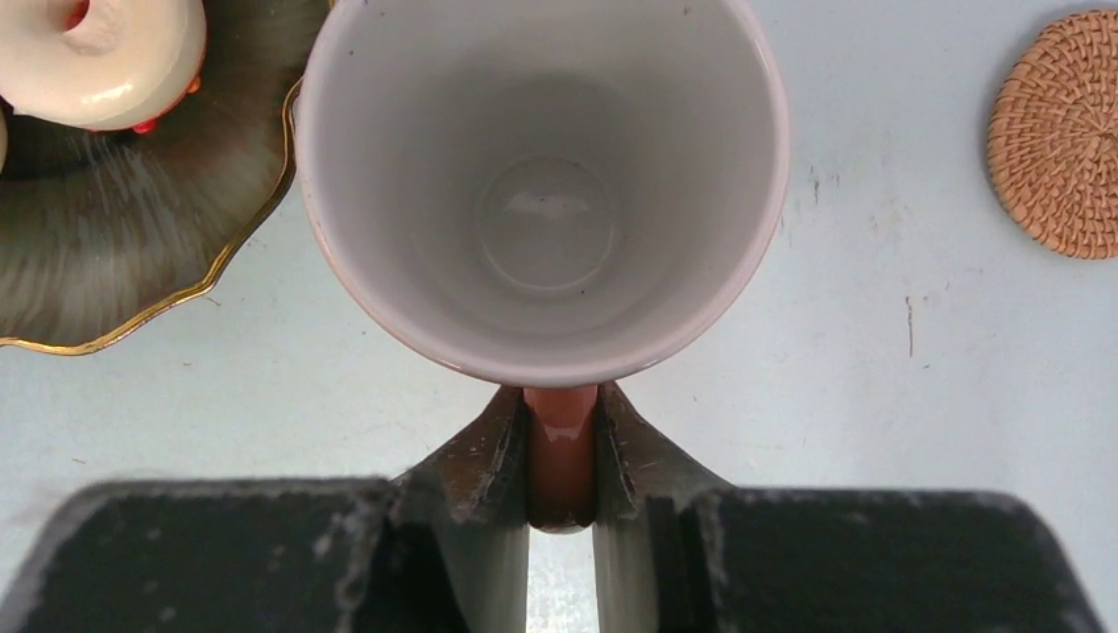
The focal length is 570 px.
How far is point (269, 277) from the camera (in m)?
0.217
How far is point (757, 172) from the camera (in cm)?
10.1
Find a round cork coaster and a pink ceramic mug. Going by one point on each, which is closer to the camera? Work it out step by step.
Round cork coaster: pixel (1054, 124), depth: about 23.2 cm
Pink ceramic mug: pixel (541, 141), depth: about 17.2 cm
Depths: 17.2 < 23.2
Closer: pink ceramic mug
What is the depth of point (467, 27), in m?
0.113
